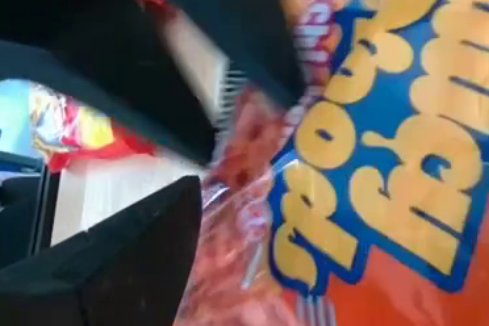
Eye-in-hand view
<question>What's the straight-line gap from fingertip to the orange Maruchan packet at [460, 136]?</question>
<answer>About 44 mm</answer>
